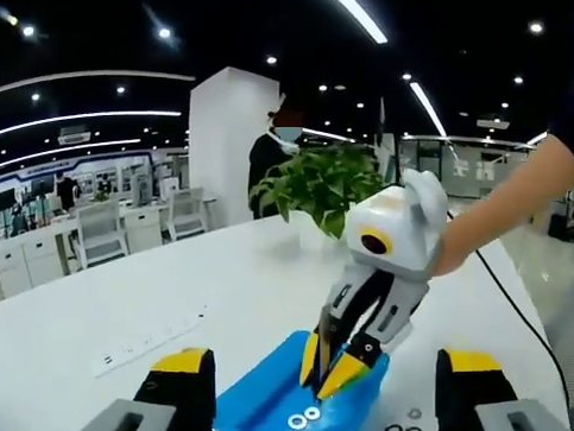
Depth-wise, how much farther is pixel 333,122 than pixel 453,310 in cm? 496.5 cm
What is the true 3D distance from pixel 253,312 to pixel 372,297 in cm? 27.4 cm
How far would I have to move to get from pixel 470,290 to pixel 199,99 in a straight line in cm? 394.8 cm
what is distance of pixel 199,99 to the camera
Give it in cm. 337.4 cm
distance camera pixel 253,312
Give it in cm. 43.0 cm
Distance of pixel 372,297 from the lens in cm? 21.8 cm
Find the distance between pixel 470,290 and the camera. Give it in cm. 41.2 cm
